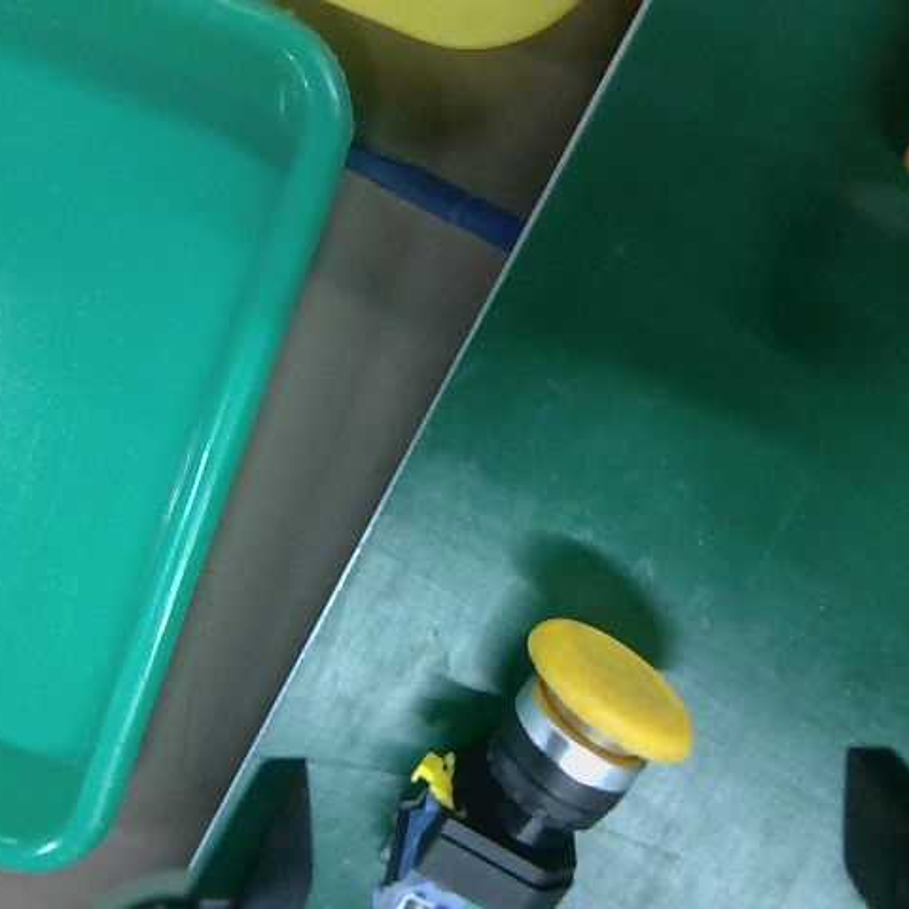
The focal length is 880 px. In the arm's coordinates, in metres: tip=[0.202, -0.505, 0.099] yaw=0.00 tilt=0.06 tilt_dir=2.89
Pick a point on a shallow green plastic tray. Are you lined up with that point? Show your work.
Shallow green plastic tray: at (116, 169)
Where the gripper would land: (569, 733)
Gap right in the image ≈ -0.124 m
Gap up in the image ≈ 0.131 m
Image right, in the arm's axes = (cos(yaw), sin(yaw)) = (cos(0.00), sin(0.00)) = (1.000, 0.000)
Image up, in the arm's axes = (-sin(yaw), cos(yaw)) = (0.000, 1.000)
Move = gap right × image right + gap up × image up = -0.124 × (1.000, 0.000) + 0.131 × (0.000, 1.000) = (-0.124, 0.131) m
Target = tip + move = (0.202, -0.505) + (-0.124, 0.131) = (0.078, -0.374) m
Distance to move = √((-0.124)² + 0.131²) = 0.180 m
Lined up (within 0.02 m)? 0.180 ≥ 0.02, so no
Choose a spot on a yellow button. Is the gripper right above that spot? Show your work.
Yellow button: at (591, 673)
Where the gripper would land: (569, 733)
Gap right in the image ≈ 0.004 m
Gap up in the image ≈ 0.011 m
Image right, in the arm's axes = (cos(yaw), sin(yaw)) = (cos(0.00), sin(0.00)) = (1.000, 0.000)
Image up, in the arm's axes = (-sin(yaw), cos(yaw)) = (0.000, 1.000)
Move = gap right × image right + gap up × image up = 0.004 × (1.000, 0.000) + 0.011 × (0.000, 1.000) = (0.004, 0.011) m
Target = tip + move = (0.202, -0.505) + (0.004, 0.011) = (0.206, -0.494) m
Distance to move = √(0.004² + 0.011²) = 0.012 m
Lined up (within 0.02 m)? 0.012 < 0.02, so yes
